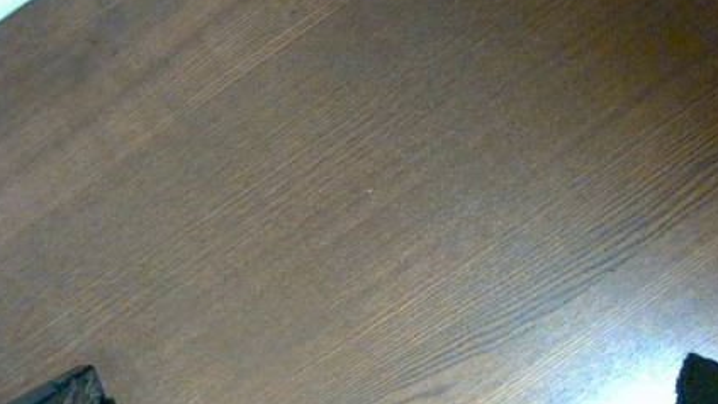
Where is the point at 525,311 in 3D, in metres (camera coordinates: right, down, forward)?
(0.119, 0.078, 0.391)

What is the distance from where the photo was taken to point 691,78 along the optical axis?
396 mm

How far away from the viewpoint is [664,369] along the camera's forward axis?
15.04 inches

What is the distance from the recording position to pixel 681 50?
398mm

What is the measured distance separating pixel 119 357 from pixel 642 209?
0.394m

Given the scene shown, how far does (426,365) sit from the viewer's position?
39.2cm

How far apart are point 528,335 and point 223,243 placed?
230 millimetres

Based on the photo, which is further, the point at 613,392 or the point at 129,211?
the point at 129,211

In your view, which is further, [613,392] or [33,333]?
[33,333]

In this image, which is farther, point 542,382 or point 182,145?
point 182,145

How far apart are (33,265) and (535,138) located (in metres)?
0.384

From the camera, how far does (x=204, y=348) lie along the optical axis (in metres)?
0.402

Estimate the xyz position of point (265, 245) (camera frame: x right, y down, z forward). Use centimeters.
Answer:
(-6.8, 3.2, 40.5)

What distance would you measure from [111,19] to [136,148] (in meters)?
0.104

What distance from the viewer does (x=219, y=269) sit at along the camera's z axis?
1.330ft

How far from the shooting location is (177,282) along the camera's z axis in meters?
0.407

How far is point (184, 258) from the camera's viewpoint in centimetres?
40.8

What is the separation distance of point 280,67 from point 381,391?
24.8 cm

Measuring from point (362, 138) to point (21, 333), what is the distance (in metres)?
0.291

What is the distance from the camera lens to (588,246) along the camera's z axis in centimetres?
39.1

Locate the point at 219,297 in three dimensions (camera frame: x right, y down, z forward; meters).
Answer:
(-0.101, 0.070, 0.404)
